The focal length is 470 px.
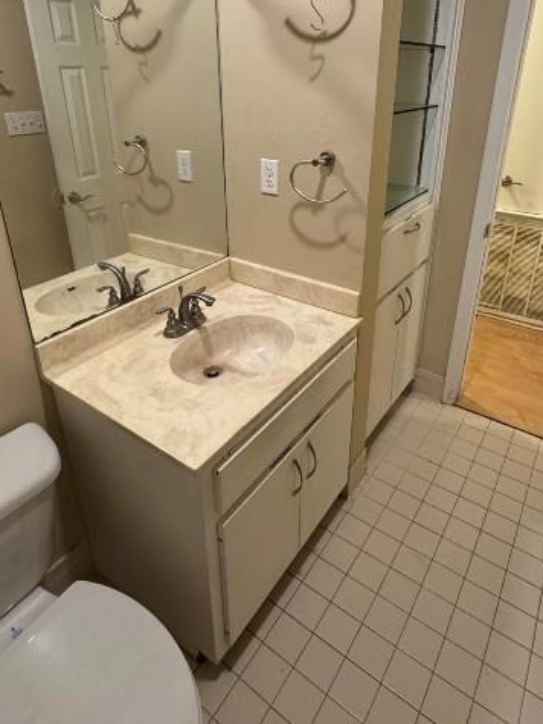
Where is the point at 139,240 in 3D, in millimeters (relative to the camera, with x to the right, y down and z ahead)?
(-409, -389, 1395)

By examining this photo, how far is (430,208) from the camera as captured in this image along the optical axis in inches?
73.0

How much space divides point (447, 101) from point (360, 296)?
970 mm

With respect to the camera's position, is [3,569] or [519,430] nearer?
[3,569]

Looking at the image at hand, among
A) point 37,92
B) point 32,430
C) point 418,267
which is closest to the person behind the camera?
point 37,92

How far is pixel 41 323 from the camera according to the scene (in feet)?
3.89

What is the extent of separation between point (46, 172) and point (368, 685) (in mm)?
1570

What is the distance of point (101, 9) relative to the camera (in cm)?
105

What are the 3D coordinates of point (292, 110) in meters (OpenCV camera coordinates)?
(0.06, -0.73, 1.23)

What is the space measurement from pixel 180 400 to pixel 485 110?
1.56 metres

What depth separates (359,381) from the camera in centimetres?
163

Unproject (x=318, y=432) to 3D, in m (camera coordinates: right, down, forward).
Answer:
(0.14, 0.18, 1.43)

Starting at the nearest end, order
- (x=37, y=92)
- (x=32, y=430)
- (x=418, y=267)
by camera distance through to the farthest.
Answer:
(x=37, y=92)
(x=32, y=430)
(x=418, y=267)

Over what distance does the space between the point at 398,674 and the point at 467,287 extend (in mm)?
1392

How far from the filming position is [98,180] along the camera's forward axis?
4.02 feet

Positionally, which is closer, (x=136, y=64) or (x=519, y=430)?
(x=136, y=64)

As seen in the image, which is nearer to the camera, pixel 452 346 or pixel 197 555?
pixel 197 555

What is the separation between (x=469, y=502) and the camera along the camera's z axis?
1.91m

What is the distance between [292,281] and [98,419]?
725 millimetres

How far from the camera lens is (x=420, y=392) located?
2.42 meters

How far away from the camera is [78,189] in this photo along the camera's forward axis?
46.5 inches

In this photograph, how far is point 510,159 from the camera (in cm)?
259
